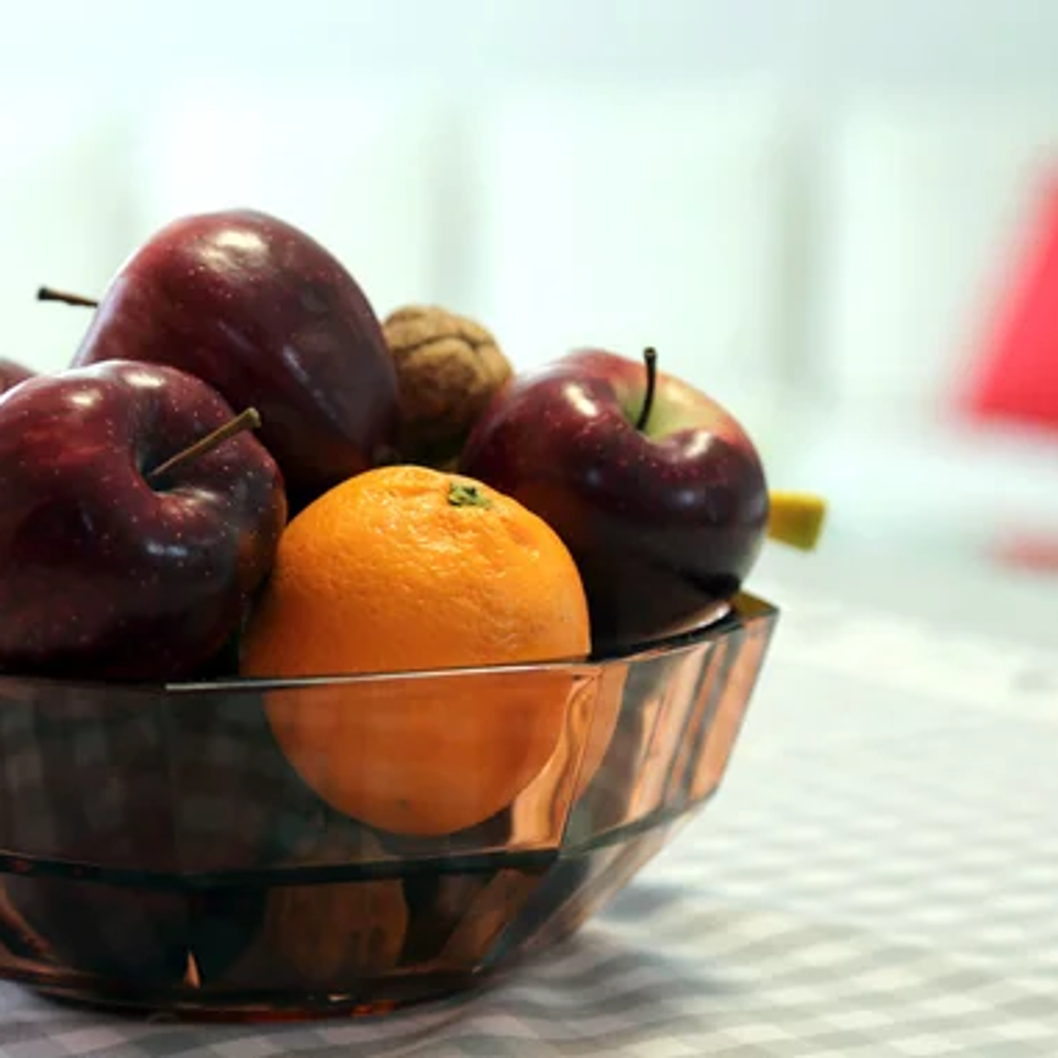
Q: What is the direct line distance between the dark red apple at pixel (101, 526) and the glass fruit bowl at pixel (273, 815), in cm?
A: 6.8 centimeters
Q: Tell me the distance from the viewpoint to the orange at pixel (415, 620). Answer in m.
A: 0.642 meters
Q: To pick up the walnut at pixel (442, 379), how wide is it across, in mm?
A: 37 millimeters
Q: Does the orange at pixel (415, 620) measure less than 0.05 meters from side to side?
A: no
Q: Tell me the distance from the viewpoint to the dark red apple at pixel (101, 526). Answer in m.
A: 0.618 meters
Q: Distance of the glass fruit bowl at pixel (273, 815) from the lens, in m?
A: 0.627 meters
